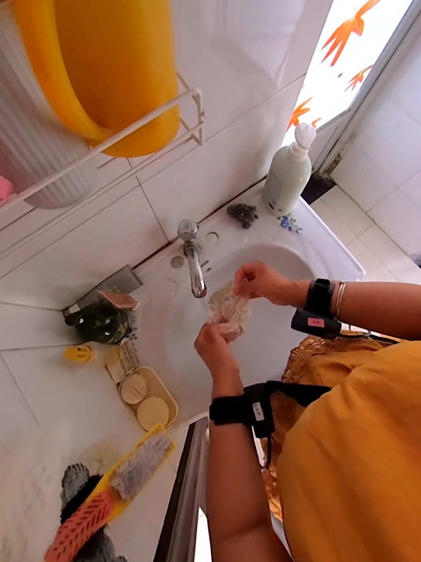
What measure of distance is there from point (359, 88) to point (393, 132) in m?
0.253

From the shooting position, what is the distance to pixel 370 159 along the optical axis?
1167mm

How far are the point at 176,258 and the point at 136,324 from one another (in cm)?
18.0

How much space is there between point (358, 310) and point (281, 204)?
11.95 inches

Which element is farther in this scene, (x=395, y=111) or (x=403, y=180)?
(x=403, y=180)

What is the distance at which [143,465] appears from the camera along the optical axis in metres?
0.233

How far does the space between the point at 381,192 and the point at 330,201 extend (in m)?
0.242

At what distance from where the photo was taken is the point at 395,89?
3.043 feet

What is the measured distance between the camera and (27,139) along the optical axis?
13.4 centimetres

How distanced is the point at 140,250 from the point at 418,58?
1.116 m

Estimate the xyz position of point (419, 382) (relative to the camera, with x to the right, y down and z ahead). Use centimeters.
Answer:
(18.5, 9.0, 21.8)

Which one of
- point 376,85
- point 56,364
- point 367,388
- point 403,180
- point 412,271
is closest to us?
point 367,388

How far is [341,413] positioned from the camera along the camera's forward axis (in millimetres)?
239

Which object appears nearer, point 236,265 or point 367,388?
point 367,388

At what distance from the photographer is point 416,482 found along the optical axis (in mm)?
181

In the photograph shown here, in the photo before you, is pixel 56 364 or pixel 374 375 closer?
pixel 374 375

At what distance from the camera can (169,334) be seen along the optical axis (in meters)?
0.567

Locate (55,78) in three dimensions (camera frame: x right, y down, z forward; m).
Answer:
(-0.070, -0.092, 0.112)

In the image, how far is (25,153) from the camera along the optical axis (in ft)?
0.451

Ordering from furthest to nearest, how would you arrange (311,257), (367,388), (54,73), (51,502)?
(311,257) > (367,388) > (51,502) > (54,73)

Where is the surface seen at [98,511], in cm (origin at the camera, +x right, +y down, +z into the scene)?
(-9.3, 19.2, 20.5)

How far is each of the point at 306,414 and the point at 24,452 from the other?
267mm

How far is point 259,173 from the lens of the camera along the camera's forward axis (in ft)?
1.883
